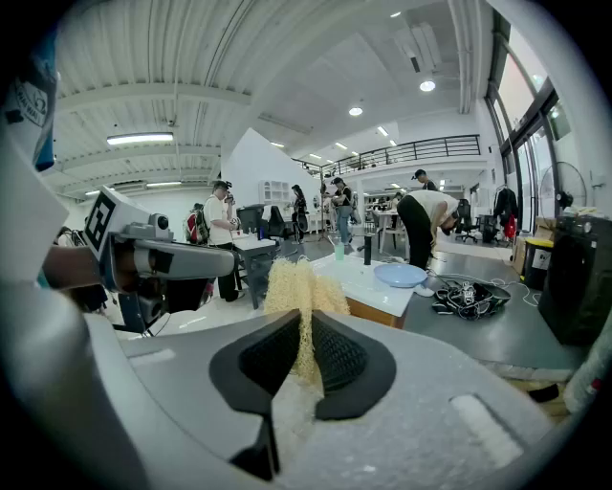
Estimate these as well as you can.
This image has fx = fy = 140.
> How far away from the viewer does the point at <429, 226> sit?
105.4 cm
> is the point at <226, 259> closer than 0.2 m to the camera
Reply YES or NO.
YES
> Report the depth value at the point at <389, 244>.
287.8 cm
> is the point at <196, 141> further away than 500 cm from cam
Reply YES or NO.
NO
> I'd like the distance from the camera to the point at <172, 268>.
9.7 cm
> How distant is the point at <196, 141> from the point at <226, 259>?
375.5 cm
